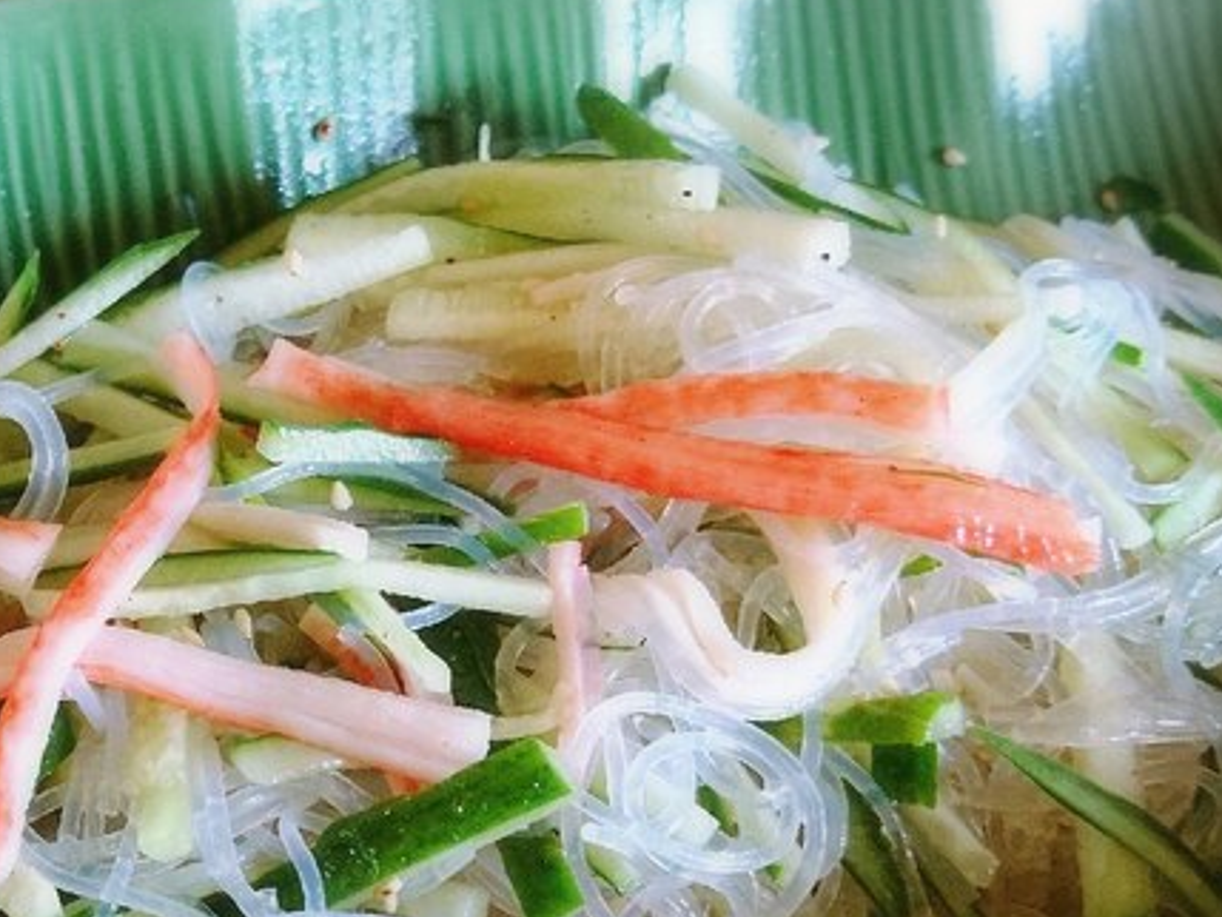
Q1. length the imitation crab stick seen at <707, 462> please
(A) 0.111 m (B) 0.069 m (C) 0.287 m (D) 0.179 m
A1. B

